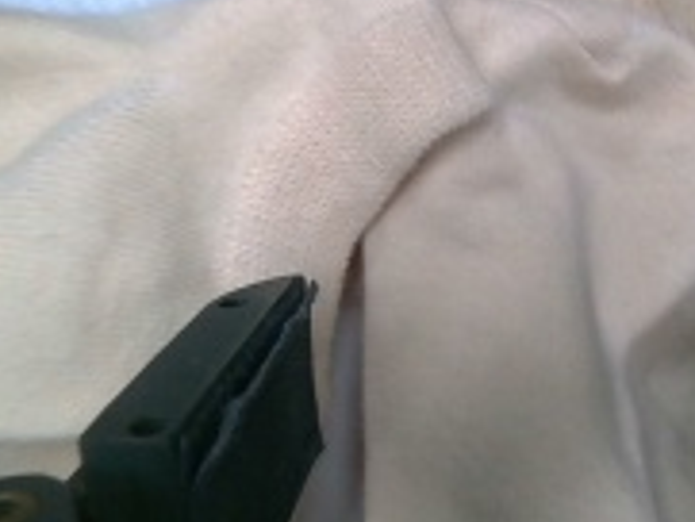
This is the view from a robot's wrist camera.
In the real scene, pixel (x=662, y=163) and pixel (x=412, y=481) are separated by 65 mm, point to point.
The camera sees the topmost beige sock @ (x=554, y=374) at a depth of 119 mm.
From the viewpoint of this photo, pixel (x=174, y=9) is 126 mm away.
